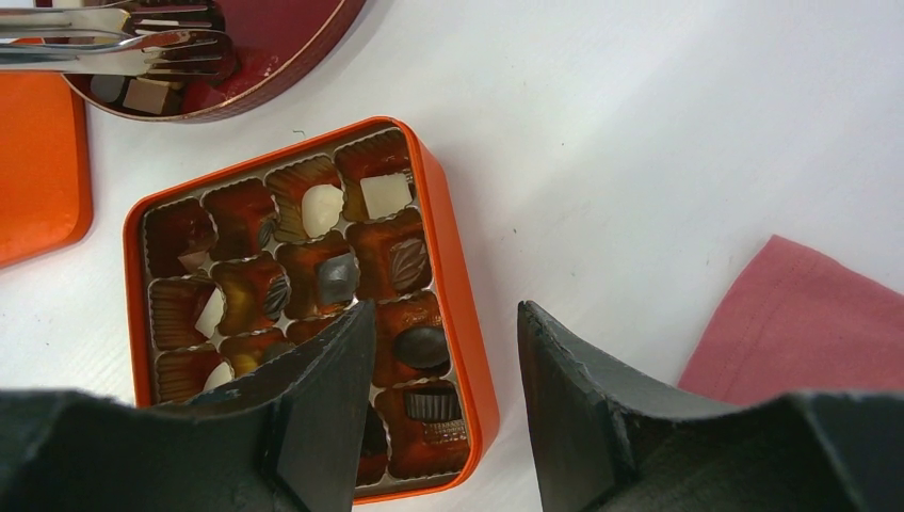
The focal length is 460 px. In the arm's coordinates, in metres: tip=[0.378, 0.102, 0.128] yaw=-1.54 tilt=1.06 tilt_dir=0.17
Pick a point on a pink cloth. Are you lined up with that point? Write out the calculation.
Pink cloth: pixel (805, 331)
Spot straight below the gripper: (493, 318)
Gap right in the picture ≈ 0.153 m
Gap up in the picture ≈ -0.007 m
Picture right, in the arm's axes = (cos(yaw), sin(yaw)) = (cos(-1.54), sin(-1.54)) = (0.031, -1.000)
Picture up, in the arm's axes = (-sin(yaw), cos(yaw)) = (1.000, 0.031)
Move = gap right * picture right + gap up * picture up = 0.153 * (0.031, -1.000) + (-0.007) * (1.000, 0.031) = (-0.002, -0.153) m
Goal = tip + move = (0.378, 0.102) + (-0.002, -0.153) = (0.376, -0.051) m
Length of the move = sqrt((-0.002)^2 + (-0.153)^2) = 0.153 m
Lined up (within 0.02 m)? 0.153 >= 0.02, so no
